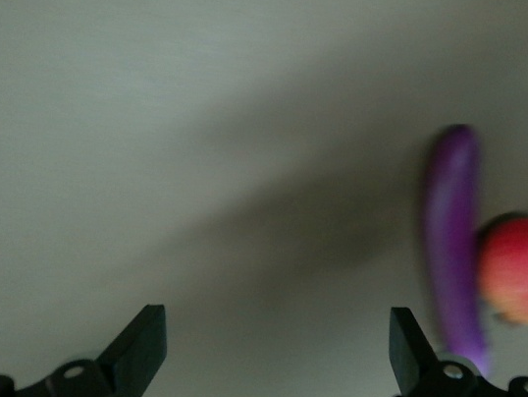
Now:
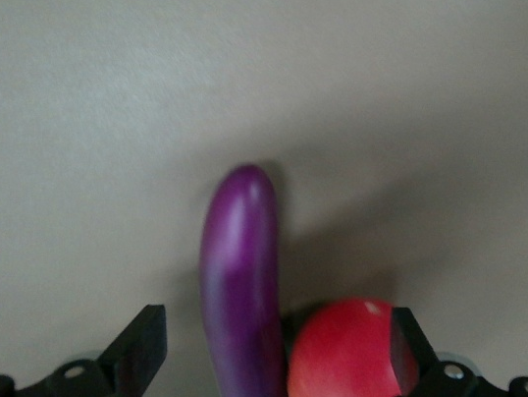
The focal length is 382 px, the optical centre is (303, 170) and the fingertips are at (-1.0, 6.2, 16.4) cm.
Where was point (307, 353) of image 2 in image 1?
[506, 251]
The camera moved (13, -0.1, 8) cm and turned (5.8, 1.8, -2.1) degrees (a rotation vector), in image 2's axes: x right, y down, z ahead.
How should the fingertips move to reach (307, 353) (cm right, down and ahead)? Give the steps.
Same point in image 1: (506, 251)
Lens distortion: small
With the camera's turn undone = (506, 251) rotated by (-5.8, -1.8, 2.1) degrees = (492, 298)
Parallax in x = 492 - 307 = 185 px
Pixels from centre = 492 - 303 = 189 px
Depth = (focal length * move right - pixels from centre * move ahead) / parallax = (382 * 13 - 189 * 8) / 185 = (4966 - 1512) / 185 = 3454 / 185 = 18.7 cm
Right of the camera = (x - centre x) * depth / focal length = (307 - 303) * 18.7 / 382 = 0.2 cm
Down from the camera = (y - centre y) * depth / focal length = (353 - 170) * 18.7 / 382 = 9.0 cm
Offset = (right, down, depth) - fingertips = (0.2, 9.0, 18.7) - (-1.0, 6.2, 16.4) = (1.2, 2.8, 2.3) cm
Between the fingers? no
